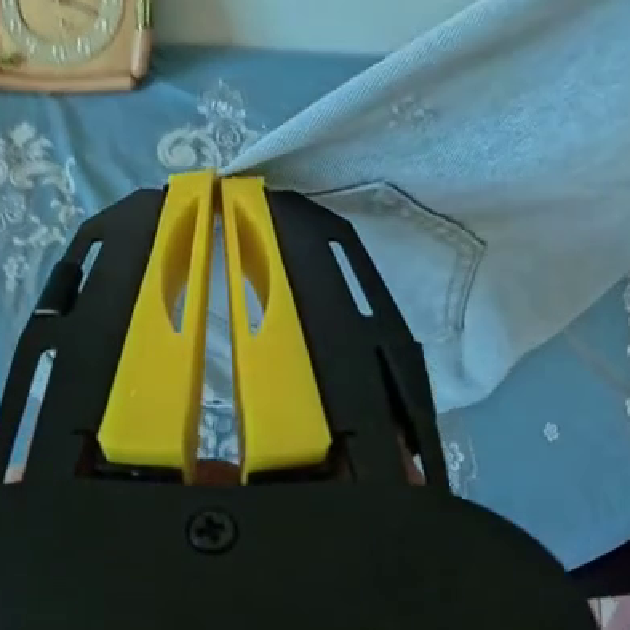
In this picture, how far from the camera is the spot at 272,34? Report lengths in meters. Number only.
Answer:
0.970
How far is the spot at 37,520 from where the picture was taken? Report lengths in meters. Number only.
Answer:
0.051
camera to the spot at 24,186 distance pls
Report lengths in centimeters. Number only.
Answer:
68.2
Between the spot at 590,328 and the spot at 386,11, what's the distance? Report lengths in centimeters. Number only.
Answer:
85.1
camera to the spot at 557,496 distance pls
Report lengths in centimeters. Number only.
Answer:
61.6
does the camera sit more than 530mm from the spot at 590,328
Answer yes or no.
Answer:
Yes.
